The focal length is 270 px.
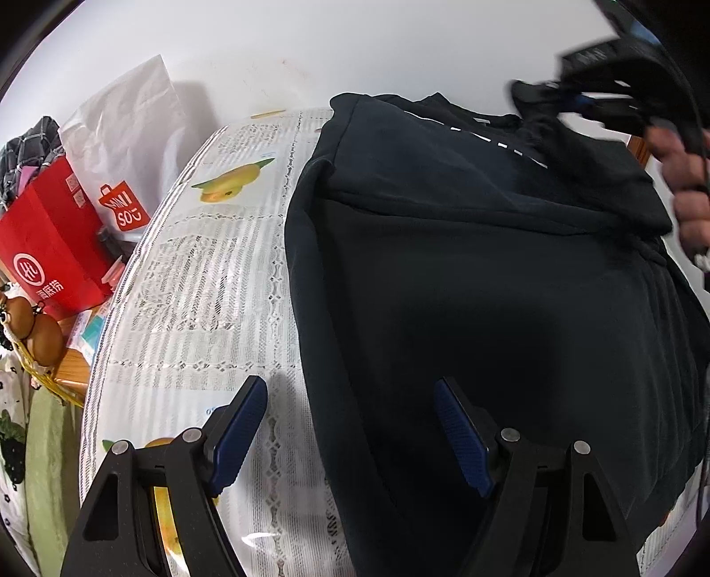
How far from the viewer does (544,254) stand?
0.571ft

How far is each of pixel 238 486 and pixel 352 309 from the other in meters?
0.107

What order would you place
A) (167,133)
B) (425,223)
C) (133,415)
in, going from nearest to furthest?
1. (133,415)
2. (425,223)
3. (167,133)

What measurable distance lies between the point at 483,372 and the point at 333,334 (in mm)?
79

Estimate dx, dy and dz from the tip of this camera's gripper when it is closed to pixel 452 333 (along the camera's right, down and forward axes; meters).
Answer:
(0.055, -0.020, 0.007)

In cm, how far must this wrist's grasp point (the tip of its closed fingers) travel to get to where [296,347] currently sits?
3.1

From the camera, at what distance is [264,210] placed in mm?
197

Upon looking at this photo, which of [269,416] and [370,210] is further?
[370,210]

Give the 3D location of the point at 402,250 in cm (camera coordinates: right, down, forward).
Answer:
(3.2, -3.5, 16.6)

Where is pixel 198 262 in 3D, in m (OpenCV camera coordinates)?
(-0.104, -0.030, 0.167)

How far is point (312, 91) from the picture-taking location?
0.339 m

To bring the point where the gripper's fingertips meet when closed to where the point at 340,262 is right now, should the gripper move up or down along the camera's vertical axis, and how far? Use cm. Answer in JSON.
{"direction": "up", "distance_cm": 6.0}

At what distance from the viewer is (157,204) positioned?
328mm

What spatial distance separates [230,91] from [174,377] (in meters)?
0.445

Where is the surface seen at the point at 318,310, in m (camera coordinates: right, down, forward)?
(-0.014, 0.002, 0.124)

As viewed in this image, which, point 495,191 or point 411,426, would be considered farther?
point 495,191

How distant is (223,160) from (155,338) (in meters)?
0.218

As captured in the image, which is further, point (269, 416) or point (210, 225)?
point (210, 225)

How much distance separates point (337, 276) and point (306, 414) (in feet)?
0.252

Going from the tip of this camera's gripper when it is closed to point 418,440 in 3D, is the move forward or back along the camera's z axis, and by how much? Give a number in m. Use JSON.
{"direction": "back", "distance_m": 0.023}

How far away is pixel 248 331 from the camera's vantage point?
5.60 inches

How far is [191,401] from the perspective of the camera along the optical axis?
117mm

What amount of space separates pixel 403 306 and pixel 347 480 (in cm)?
9.3

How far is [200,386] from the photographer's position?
0.122m

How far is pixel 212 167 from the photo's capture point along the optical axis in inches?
9.57

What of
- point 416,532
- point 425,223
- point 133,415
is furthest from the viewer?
point 425,223

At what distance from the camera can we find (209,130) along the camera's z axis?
360 millimetres
